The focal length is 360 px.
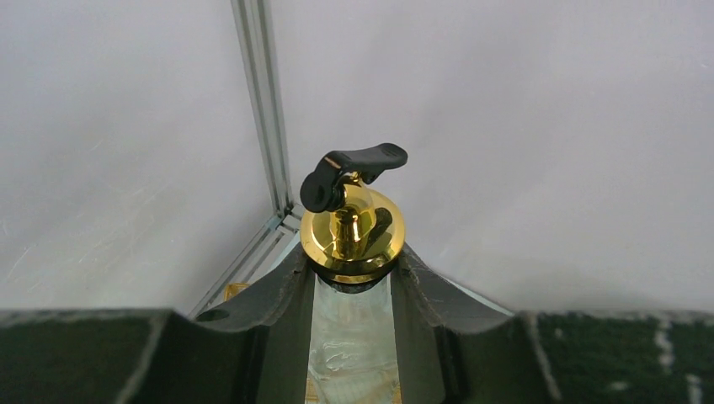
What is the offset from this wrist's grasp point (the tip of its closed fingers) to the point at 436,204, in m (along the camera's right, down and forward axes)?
(0.113, -0.015, 0.377)

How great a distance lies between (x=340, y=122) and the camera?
0.502 meters

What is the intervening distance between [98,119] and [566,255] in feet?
1.799

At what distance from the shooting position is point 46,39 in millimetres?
262

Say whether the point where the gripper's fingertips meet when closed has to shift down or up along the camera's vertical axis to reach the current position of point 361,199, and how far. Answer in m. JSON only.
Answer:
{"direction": "up", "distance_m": 0.020}

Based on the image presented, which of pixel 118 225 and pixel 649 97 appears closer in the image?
pixel 649 97

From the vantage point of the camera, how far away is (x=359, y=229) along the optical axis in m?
0.115

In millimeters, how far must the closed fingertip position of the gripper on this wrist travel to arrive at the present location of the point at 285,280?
53

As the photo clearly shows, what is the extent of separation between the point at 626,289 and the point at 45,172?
64.5cm

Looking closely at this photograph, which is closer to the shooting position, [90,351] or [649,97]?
[90,351]

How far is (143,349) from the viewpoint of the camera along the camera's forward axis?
1.37 inches

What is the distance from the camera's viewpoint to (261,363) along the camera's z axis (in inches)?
2.47

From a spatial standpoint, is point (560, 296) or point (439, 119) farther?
point (560, 296)

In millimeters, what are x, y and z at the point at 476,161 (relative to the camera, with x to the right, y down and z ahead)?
(141, -50, 435)

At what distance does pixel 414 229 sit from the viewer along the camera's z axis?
23.58 inches

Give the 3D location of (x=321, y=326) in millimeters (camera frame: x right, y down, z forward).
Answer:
(-16, 50, 147)

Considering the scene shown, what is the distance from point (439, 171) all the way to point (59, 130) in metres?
0.396

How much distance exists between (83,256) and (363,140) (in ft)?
1.154

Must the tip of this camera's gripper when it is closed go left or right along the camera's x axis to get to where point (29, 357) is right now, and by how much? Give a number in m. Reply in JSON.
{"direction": "left", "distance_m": 0.027}

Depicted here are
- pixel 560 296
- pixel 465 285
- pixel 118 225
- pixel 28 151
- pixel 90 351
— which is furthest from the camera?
pixel 465 285

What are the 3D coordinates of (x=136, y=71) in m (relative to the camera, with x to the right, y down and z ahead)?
(-0.210, -0.123, 0.338)

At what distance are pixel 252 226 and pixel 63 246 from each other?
1.145 feet

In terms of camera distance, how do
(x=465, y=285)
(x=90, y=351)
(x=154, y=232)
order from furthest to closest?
(x=465, y=285) > (x=154, y=232) > (x=90, y=351)

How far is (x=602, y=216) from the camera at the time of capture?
1.322 feet

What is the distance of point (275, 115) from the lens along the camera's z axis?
21.40 inches

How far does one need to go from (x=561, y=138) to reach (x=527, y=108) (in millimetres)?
47

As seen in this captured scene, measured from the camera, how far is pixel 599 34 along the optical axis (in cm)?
28.5
